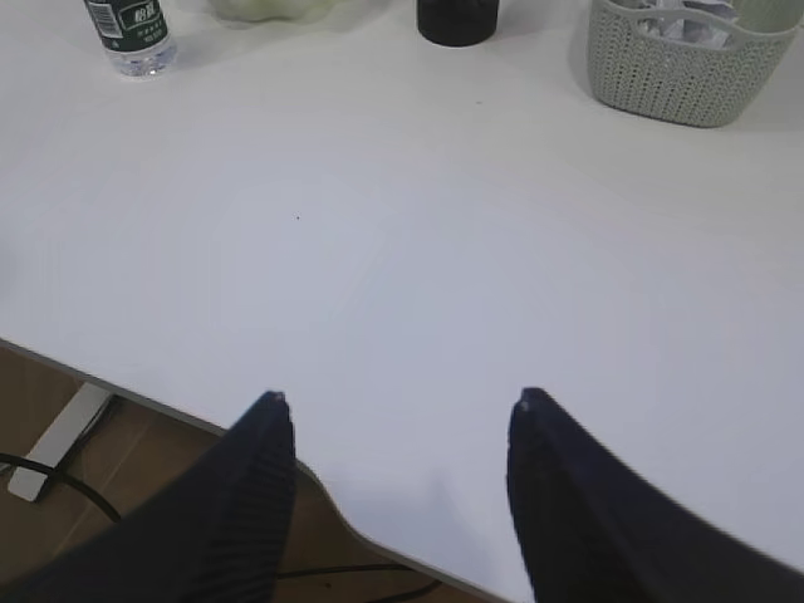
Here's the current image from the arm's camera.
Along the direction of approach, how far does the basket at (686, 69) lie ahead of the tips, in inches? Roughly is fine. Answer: ~15 inches.
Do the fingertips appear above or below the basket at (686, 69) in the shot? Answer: Below.
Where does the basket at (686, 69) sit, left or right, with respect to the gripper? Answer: Right.
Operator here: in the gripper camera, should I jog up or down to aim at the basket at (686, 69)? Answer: Up.
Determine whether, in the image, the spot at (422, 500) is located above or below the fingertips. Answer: Below.
